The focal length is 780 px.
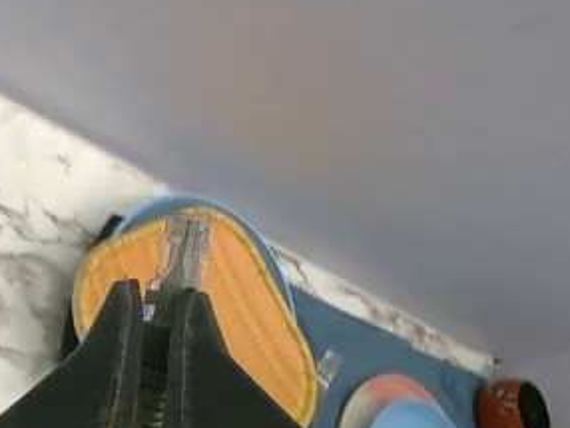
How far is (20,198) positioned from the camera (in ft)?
1.823

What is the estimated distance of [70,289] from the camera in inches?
22.22

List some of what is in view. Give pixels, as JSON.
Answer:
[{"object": "clear plug", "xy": [186, 249]}]

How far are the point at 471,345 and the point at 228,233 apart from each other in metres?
0.440

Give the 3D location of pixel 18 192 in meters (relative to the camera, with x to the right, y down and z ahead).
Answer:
(-0.195, -0.016, 0.556)

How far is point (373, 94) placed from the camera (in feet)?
1.799

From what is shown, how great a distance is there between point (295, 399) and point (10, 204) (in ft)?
0.882

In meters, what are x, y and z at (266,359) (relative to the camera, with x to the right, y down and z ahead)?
(-0.016, 0.118, 0.635)

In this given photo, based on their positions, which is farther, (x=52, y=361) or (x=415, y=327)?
(x=415, y=327)

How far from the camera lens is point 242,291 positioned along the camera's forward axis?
634 mm

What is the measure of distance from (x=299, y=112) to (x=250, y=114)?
3.7cm

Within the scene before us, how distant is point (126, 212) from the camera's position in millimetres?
626

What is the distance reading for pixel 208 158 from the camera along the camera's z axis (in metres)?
0.638

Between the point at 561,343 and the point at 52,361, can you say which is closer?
the point at 52,361

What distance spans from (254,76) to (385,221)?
0.226 metres

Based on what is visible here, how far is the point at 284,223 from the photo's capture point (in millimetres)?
729

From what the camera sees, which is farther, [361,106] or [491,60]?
[361,106]

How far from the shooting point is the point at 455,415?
883 millimetres
